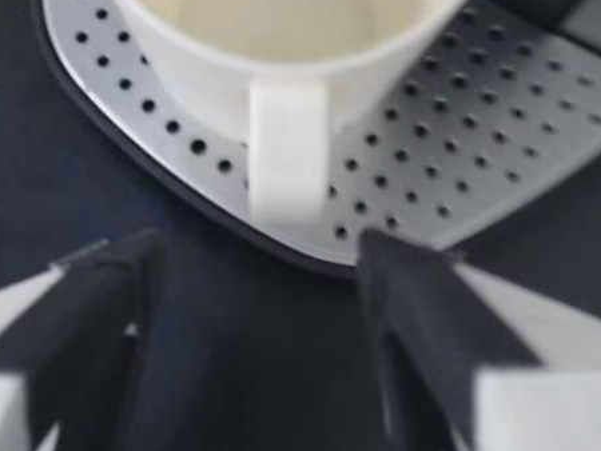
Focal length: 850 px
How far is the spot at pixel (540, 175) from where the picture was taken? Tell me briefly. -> Roughly 23.7 centimetres from the viewpoint.
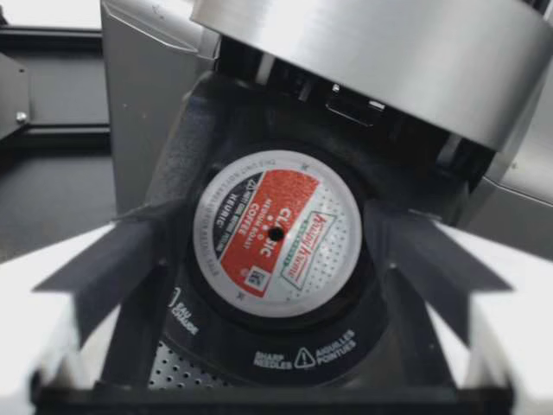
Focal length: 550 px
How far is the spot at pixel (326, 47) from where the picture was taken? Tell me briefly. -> Roughly 12.6 centimetres from the viewpoint.
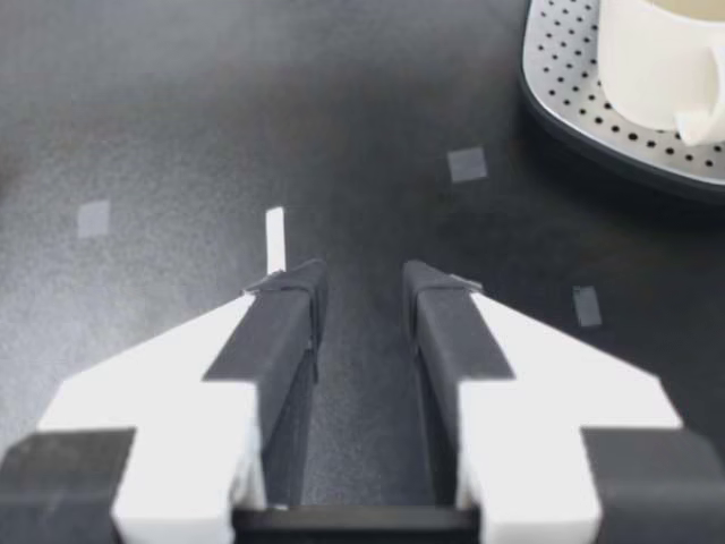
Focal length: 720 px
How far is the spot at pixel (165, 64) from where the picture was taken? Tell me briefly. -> Roughly 44.5 centimetres from the viewpoint.
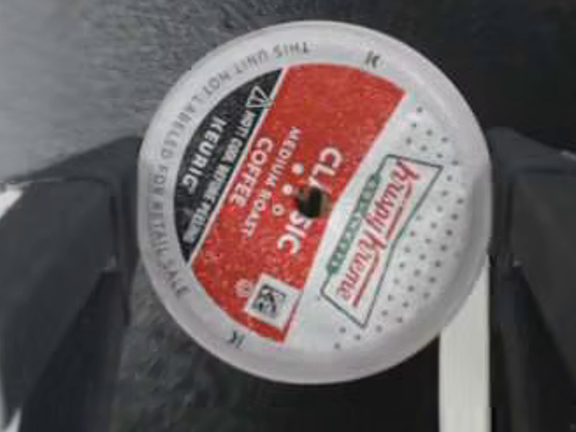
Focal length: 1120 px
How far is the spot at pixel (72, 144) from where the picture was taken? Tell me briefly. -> Roughly 20.8 centimetres from the viewpoint.
